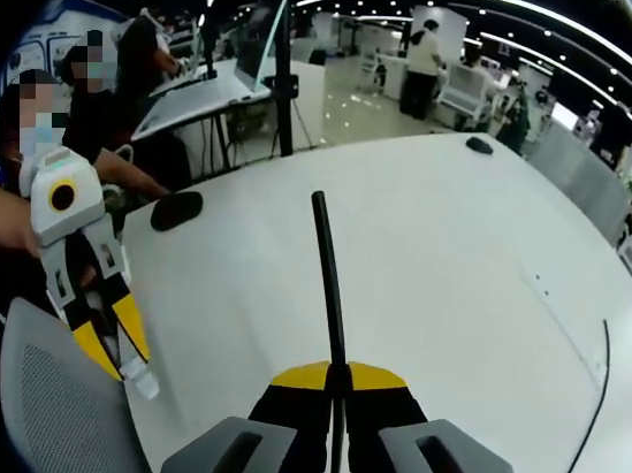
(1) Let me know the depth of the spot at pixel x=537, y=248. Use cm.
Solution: Approximately 33.5 centimeters.
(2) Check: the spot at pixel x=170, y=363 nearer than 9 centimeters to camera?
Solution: No.
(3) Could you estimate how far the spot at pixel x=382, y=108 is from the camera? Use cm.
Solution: Approximately 313.4 centimeters.
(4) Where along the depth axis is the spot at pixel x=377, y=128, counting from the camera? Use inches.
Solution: Approximately 102.8 inches.
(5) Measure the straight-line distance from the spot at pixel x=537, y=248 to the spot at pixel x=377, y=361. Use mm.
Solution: Approximately 408 millimeters.
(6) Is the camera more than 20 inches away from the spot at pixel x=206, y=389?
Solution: No.
